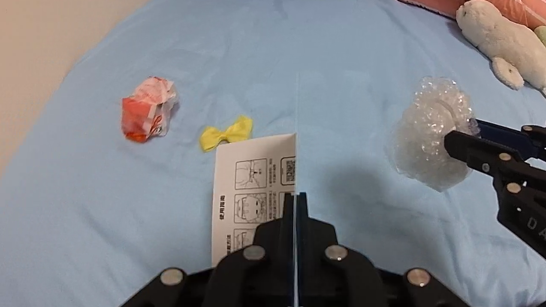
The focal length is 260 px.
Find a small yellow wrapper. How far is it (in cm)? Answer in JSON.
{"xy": [227, 131], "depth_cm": 31.6}
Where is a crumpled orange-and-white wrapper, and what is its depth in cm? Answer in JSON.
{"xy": [147, 109], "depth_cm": 28.2}
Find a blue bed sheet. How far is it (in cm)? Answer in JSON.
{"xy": [294, 49], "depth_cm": 42.1}
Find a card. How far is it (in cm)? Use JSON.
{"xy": [250, 188], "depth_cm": 15.4}
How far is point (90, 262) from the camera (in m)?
0.21
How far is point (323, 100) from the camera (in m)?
0.36
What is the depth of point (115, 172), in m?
0.28
